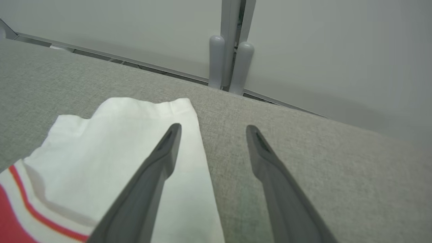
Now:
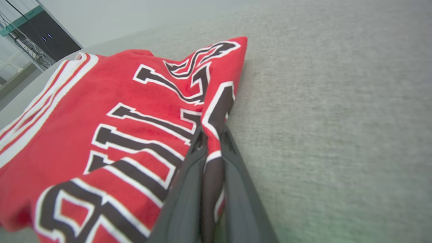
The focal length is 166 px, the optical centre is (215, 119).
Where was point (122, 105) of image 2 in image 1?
out of view
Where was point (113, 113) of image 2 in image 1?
out of view
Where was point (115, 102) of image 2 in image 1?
out of view
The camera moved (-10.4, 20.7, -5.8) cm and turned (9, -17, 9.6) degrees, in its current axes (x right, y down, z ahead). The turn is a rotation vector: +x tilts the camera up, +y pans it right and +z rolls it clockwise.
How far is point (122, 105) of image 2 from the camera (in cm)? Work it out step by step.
Same point in image 1: out of view, so can't triangulate
Depth ≈ 12.7 cm
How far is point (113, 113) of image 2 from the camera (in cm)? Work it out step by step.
Same point in image 1: out of view, so can't triangulate
Depth ≈ 12.4 cm
